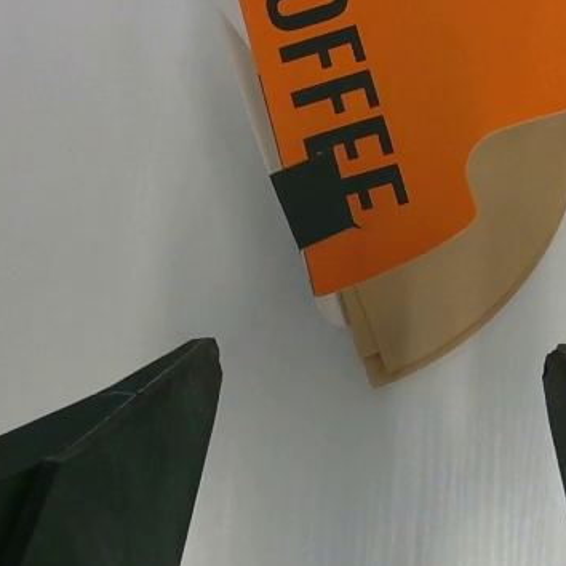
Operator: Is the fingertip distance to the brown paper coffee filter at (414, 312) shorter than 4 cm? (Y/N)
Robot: N.
